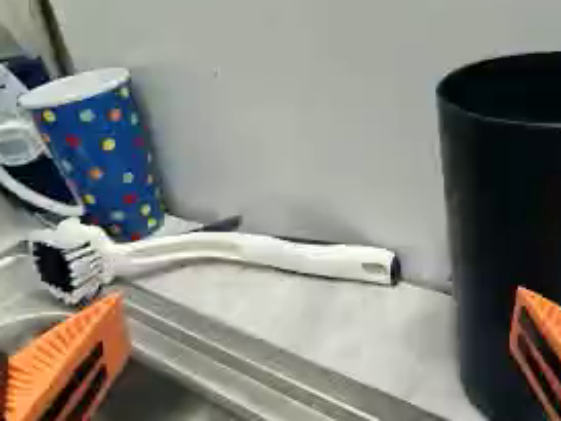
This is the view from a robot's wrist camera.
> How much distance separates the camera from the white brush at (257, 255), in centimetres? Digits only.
38
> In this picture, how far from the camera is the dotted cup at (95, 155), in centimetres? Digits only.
41
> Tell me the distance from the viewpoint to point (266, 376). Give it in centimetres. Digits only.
30
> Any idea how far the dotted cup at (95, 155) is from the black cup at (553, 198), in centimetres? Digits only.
35
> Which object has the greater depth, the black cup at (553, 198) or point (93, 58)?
point (93, 58)
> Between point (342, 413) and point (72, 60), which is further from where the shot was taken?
point (72, 60)
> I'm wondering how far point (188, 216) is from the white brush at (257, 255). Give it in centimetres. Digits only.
13
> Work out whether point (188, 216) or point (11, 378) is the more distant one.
point (188, 216)
